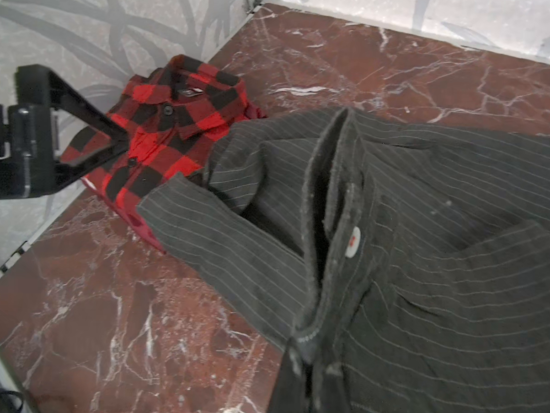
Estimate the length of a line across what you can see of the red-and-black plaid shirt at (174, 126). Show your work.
Physical span: about 24.1 cm
Edge pixels: (112, 208), (219, 70)
Apparent span = sqrt((219 - 112)^2 + (208 - 70)^2) = 175 px
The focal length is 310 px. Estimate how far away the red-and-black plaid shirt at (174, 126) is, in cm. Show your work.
Distance = focal length * physical span / apparent span = 310 * 24.1 / 175 = 42.7 cm
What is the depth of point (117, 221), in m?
0.460
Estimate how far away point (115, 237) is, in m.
0.445
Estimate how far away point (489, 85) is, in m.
0.460
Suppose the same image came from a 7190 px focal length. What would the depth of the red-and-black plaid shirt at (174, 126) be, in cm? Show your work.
Distance = focal length * physical span / apparent span = 7190 * 24.1 / 175 = 990.2 cm
